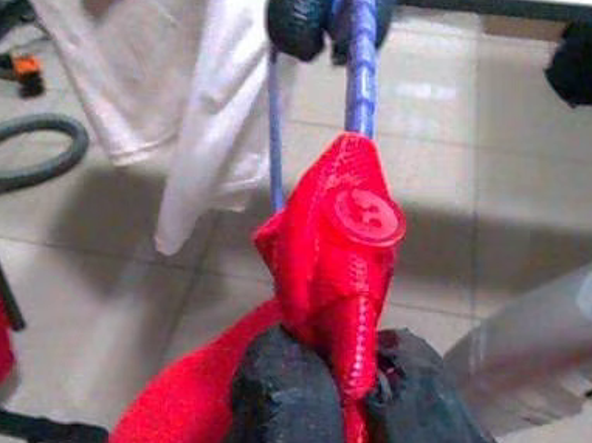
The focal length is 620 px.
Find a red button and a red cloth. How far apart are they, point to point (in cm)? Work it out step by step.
Red button: pixel (369, 219), depth ≈ 8.3 cm
Red cloth: pixel (329, 247), depth ≈ 8.0 cm
Offset in the image plane ≈ 0.7 cm
Depth offset = 8.3 - 8.0 = 0.3 cm
Distance = sqrt(offset in the image plane^2 + depth offset^2) = sqrt(0.7^2 + 0.3^2) = 0.8 cm
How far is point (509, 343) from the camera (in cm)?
44.5
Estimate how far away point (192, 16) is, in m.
0.599
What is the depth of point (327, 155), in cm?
9.2
